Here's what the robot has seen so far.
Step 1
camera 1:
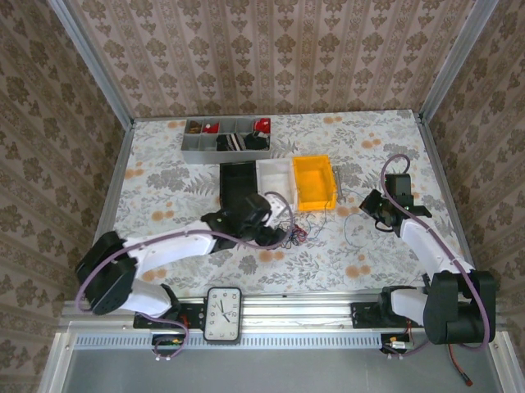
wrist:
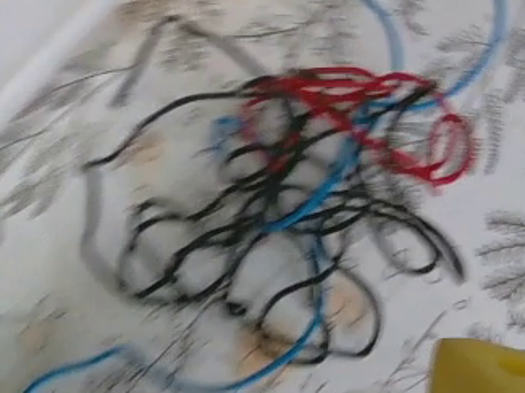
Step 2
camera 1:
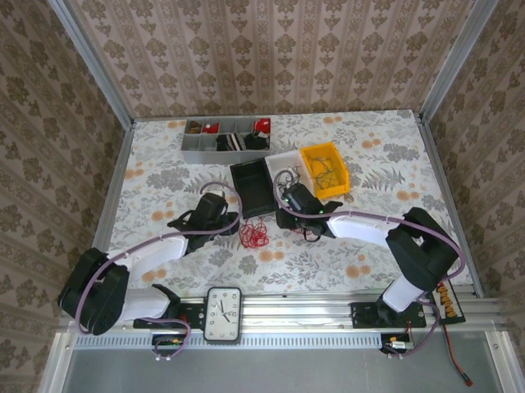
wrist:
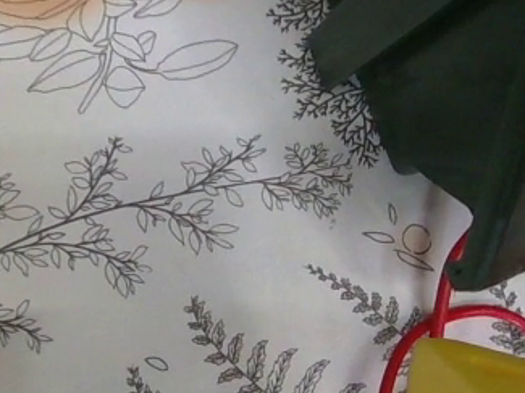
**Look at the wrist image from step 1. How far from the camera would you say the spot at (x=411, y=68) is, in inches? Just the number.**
8.2

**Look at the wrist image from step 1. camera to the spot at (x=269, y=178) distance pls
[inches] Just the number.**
7.7

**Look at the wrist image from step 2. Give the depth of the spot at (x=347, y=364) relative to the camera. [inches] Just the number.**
5.9

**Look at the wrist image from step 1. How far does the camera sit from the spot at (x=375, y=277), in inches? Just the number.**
7.7

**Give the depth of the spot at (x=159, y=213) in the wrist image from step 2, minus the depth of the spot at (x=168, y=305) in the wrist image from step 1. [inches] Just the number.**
-1.7

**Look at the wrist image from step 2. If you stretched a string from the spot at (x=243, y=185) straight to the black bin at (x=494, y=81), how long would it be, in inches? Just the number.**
2.4

